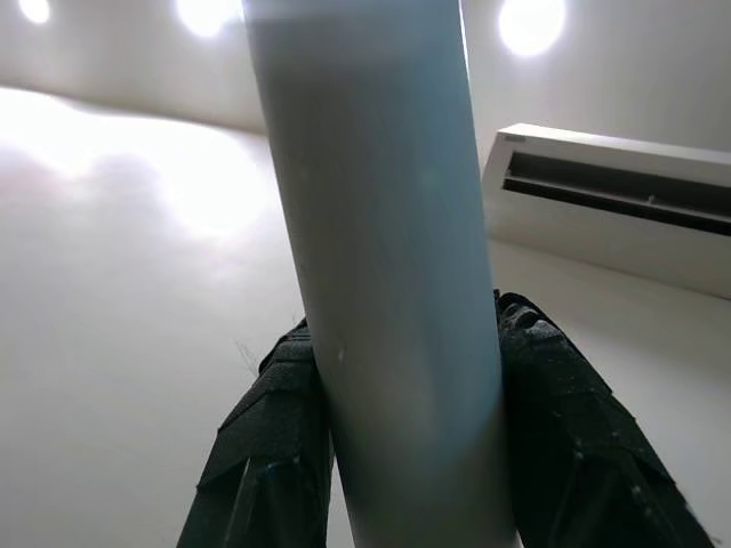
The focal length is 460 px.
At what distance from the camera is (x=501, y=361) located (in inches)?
2.86

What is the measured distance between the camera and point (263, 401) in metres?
0.065

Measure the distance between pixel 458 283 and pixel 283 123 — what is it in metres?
0.032

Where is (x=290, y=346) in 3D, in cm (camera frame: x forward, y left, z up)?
(7.6, 1.2, -1.3)

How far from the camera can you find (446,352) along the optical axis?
6.4 cm

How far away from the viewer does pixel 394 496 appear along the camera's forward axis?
0.230 feet

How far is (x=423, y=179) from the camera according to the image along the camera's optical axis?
2.35 inches

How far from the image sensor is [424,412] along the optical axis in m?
0.066

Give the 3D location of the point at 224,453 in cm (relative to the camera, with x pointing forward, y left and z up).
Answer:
(6.2, 1.9, -2.5)

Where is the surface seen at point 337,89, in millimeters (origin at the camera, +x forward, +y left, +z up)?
(57, 4, 22)

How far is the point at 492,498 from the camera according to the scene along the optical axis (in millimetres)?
71

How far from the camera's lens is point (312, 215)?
0.205 ft

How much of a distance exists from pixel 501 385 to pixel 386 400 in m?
0.019

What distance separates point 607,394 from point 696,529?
1.7 centimetres

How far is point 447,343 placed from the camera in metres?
0.064

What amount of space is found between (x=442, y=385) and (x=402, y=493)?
0.019 meters

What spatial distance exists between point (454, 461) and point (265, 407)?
29 millimetres
